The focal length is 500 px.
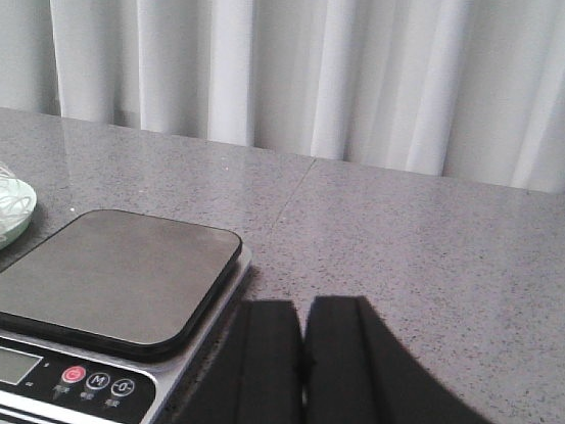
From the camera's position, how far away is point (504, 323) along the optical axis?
15.25 inches

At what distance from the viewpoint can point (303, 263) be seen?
0.445 meters

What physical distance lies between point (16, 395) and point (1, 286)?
0.086 meters

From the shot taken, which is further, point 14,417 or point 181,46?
point 181,46

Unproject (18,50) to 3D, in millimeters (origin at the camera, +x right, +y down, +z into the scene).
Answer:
(-398, -244, 768)

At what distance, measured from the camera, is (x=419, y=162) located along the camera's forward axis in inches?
26.43

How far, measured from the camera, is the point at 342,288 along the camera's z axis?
1.356 ft

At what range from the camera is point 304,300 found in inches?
15.56

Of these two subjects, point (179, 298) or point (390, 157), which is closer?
point (179, 298)

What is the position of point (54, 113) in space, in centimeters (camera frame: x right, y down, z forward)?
(-36.4, -15.7, 81.4)

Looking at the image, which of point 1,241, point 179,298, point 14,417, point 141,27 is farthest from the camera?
point 141,27

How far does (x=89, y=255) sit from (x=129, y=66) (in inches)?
18.61

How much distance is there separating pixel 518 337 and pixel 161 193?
1.224 feet

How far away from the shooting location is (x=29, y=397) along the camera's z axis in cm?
26.4

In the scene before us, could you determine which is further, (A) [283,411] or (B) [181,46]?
(B) [181,46]

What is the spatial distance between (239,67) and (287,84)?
0.071 meters

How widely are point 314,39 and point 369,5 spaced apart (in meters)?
0.081

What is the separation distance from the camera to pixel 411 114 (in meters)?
0.667

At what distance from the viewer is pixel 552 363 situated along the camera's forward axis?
35.1 cm

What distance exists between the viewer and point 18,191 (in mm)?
499

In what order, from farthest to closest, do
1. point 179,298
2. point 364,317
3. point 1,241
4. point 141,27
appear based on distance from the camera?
point 141,27, point 1,241, point 179,298, point 364,317

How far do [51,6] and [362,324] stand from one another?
2.485 ft

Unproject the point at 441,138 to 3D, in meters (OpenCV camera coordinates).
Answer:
(0.208, -0.096, 0.654)
